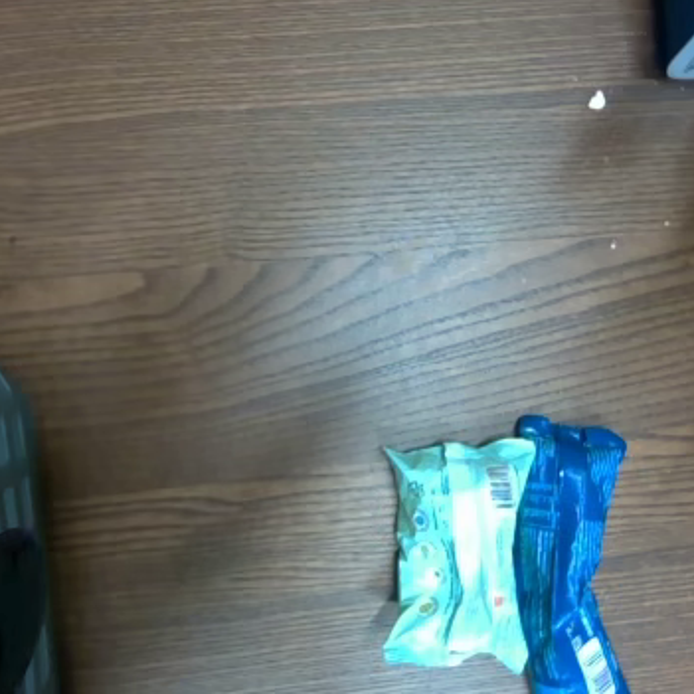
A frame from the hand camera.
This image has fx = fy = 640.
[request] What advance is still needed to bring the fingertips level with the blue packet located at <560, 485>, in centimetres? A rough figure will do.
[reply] about 22 centimetres
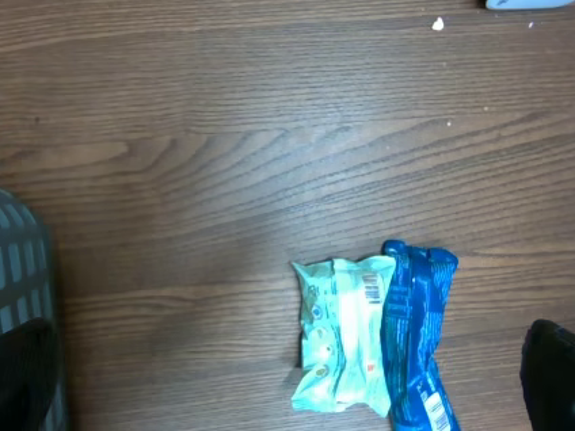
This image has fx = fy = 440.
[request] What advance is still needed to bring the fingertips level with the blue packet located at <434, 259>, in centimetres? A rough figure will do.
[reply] about 24 centimetres
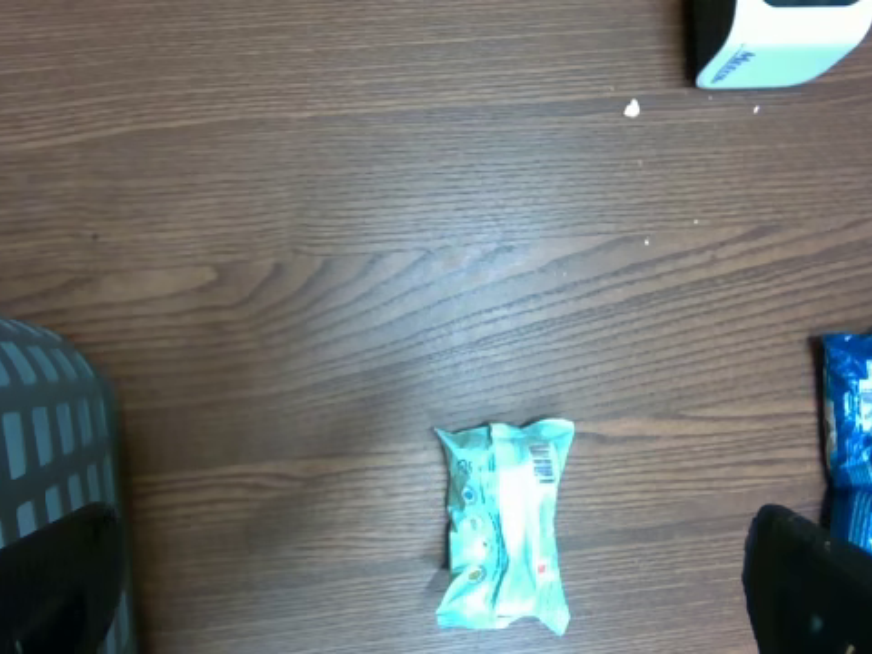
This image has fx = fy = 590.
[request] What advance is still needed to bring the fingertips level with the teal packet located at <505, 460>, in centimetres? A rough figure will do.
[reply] about 21 centimetres
